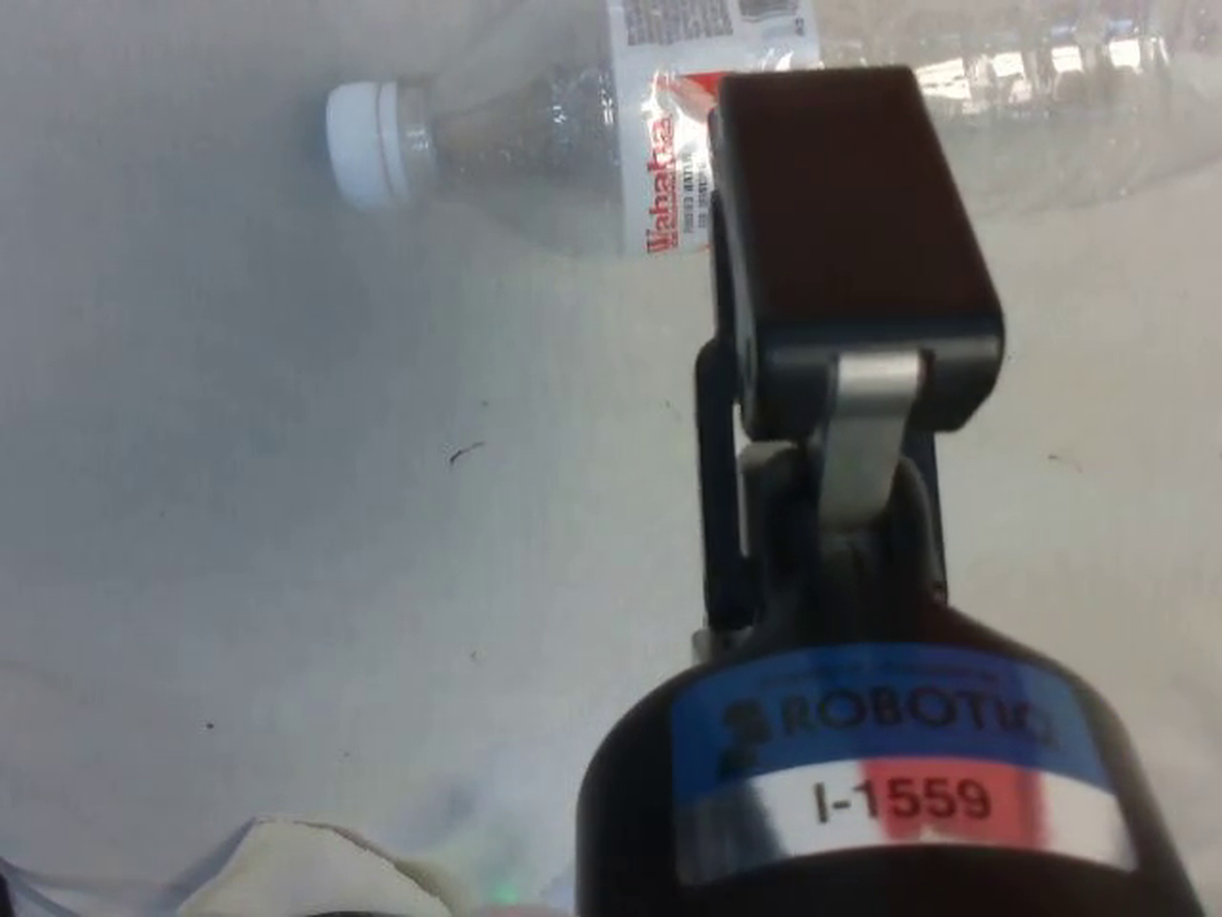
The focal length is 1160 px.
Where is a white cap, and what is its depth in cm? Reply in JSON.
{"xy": [363, 109], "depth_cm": 29.4}
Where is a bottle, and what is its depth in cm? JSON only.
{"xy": [566, 125], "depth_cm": 28.0}
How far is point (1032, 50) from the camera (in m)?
0.27
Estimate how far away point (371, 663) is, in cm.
51.6
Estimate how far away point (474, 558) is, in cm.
47.1
